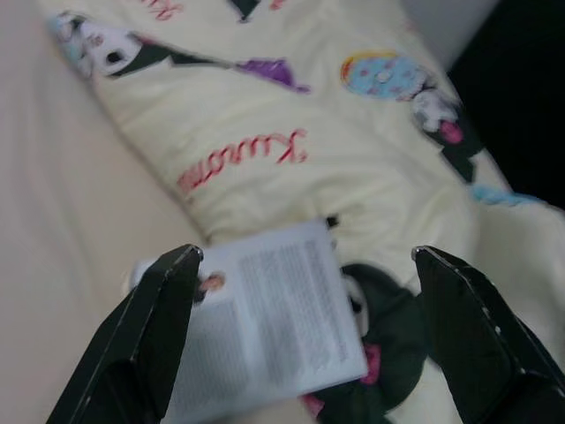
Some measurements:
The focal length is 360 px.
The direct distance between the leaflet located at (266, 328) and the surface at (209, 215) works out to 124 mm.
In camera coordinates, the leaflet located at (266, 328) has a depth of 322 mm.
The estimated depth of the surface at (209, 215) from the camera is 363 mm.
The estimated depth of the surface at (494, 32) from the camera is 956 mm.
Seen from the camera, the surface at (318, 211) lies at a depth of 342 mm.
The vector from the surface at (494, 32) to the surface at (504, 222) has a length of 849 mm.
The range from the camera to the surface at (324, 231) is 333 mm.
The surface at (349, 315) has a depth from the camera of 316 mm.
